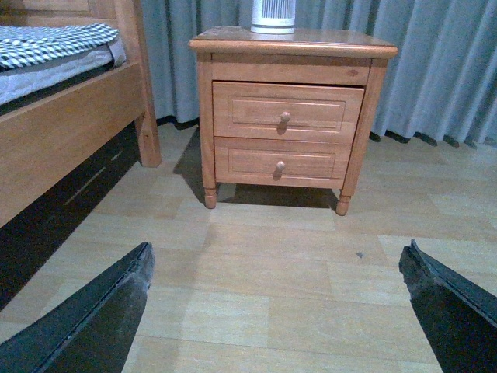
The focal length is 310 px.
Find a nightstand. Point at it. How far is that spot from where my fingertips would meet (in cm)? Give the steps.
Where the fingertips would meet: pixel (275, 256), depth ≈ 10.2 cm
Nightstand: pixel (289, 101), depth ≈ 76.3 cm
Forward = object depth - fingertip depth = 76.3 - 10.2 = 66.1 cm
Right of the fingertips ≈ 9.2 cm
Down from the fingertips ≈ -24.2 cm
Straight-line distance = √(forward² + right² + down²) = √(66.1² + 9.2² + (-24.2)²) = 71.0 cm
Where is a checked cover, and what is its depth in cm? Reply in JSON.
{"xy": [25, 46], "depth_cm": 57.5}
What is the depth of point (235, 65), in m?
0.72
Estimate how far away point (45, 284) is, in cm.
67.9
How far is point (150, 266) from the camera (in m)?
0.10
